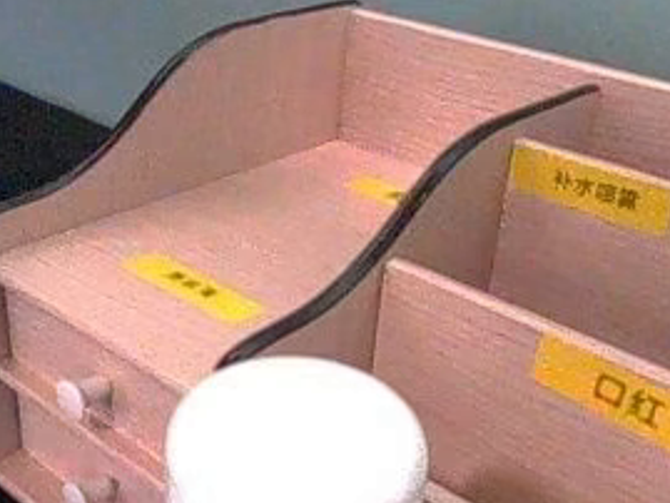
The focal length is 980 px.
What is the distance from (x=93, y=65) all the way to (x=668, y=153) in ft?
1.44

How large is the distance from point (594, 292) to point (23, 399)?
18.4 centimetres

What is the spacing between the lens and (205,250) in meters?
0.31

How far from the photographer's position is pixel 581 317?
0.991 ft

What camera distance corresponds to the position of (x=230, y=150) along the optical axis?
369 millimetres

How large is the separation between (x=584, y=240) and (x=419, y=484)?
0.18 meters

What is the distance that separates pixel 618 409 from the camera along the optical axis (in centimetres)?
23.3

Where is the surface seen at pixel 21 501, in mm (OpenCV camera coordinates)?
(-105, 83, 313)

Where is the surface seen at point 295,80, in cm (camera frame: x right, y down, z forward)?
(-1.6, -6.5, 38.3)

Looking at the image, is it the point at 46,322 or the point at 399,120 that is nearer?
the point at 46,322

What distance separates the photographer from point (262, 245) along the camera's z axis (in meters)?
0.32

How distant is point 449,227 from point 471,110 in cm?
9.5

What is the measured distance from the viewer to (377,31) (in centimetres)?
38.9

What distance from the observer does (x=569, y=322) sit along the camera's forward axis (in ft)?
1.00

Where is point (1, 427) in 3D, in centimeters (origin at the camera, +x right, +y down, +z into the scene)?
(-11.3, 5.9, 32.1)

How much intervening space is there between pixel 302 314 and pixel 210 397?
0.12m

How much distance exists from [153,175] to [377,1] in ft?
0.65

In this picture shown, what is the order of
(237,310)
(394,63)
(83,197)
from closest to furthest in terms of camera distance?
(237,310), (83,197), (394,63)

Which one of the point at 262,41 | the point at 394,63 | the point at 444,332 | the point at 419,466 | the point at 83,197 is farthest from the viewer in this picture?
the point at 394,63

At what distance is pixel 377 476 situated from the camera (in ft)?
0.40

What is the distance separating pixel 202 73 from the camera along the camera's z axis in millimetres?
345

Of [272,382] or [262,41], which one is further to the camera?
[262,41]

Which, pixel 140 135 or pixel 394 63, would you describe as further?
pixel 394 63
